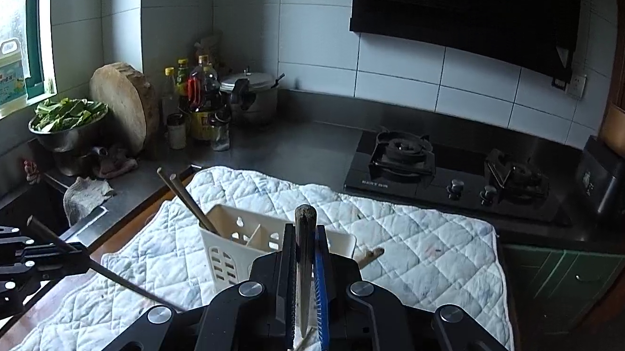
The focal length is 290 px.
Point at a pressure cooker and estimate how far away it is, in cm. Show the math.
Pixel: (252, 91)
Opposite edges: (243, 124), (253, 72)
Size in the image = √((253 − 243)² + (124 − 72)²) = 53 px
True size ≈ 19.7 cm
Distance from the camera = focal length × true size / size in the image = 290 × 19.7 / 53 = 107.8 cm
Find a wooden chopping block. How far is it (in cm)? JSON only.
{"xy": [118, 85], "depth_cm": 72.9}
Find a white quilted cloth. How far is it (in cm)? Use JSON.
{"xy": [439, 257], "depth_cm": 49.4}
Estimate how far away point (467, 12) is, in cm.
78.0
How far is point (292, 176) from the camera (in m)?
0.80
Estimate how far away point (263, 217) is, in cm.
38.0
